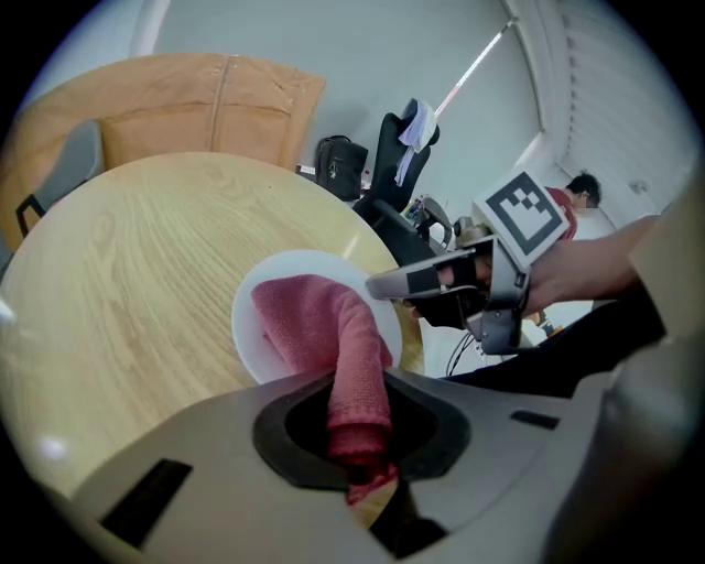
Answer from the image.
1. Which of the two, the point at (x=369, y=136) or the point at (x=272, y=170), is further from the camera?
Farther: the point at (x=369, y=136)
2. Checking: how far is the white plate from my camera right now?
The camera is 11.7 centimetres from the white plate.
